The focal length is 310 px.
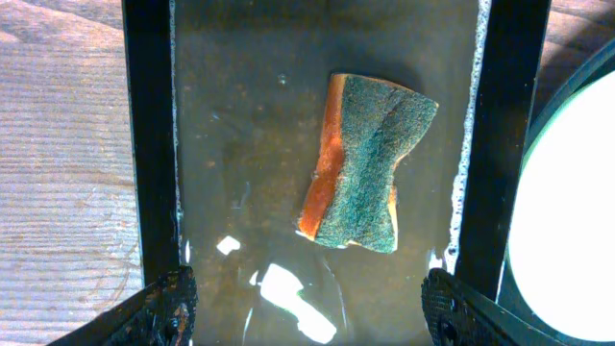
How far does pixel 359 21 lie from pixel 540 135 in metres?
0.127

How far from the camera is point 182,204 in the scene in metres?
0.179

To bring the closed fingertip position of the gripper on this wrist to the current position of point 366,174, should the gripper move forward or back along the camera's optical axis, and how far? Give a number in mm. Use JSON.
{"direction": "forward", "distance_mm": 64}

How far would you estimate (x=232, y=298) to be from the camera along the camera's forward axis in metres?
0.195

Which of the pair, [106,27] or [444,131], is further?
[444,131]

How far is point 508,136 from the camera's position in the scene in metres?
0.166

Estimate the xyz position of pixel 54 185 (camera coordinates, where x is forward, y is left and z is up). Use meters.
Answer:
(0.171, 0.142, -0.007)

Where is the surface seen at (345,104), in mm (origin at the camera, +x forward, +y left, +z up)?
(153, -17, 34)

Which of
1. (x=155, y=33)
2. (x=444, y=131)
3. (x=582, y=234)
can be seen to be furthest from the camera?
(x=582, y=234)

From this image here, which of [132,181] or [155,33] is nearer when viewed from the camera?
[155,33]

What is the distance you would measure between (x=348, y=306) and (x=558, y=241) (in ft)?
0.493

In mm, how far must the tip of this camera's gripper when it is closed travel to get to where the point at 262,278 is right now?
108

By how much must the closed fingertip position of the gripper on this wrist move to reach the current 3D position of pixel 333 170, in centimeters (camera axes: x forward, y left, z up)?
(6.9, -1.4, 3.5)

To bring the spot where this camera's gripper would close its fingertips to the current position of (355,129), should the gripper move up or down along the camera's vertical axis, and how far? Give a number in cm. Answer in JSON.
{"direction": "up", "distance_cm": 5.6}

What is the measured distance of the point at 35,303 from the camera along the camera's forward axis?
0.183 m

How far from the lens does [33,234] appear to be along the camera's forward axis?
17.5 cm

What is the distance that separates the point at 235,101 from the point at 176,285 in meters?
0.111

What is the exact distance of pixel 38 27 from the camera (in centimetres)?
15.5

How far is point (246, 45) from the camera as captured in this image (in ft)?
0.543

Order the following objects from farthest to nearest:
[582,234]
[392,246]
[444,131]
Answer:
1. [582,234]
2. [444,131]
3. [392,246]

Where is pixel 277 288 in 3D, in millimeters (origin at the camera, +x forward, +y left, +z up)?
(197, 21, -73)

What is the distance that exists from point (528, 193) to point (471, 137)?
2.09 inches

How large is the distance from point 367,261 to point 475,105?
11.7 centimetres

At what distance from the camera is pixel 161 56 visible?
15.3cm

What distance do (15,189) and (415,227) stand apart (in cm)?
23.2

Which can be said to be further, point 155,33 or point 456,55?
point 456,55

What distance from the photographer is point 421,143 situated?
0.618ft
